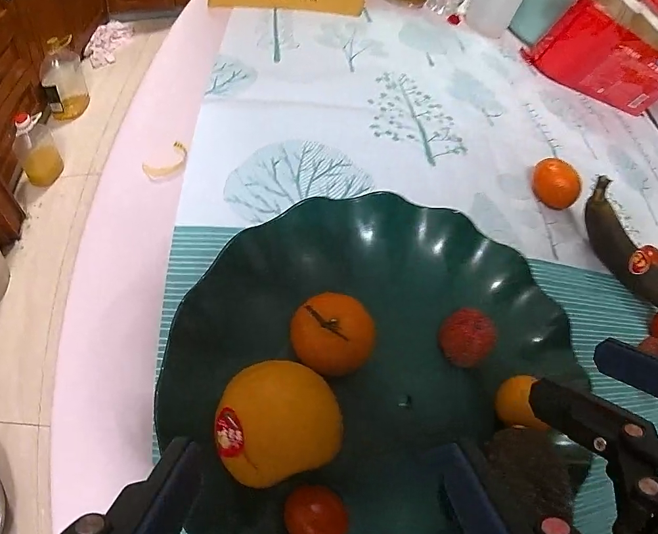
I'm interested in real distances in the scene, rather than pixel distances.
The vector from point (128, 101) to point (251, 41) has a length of 125.4 cm.
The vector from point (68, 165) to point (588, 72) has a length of 140.6 cm.
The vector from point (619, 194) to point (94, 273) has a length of 49.9 cm.
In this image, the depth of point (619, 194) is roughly 36.9 cm.
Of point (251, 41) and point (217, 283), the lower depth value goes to point (217, 283).
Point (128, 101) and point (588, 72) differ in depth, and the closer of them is point (588, 72).
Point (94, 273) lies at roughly 20.8 cm from the camera.
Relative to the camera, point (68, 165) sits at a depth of 113.1 cm.
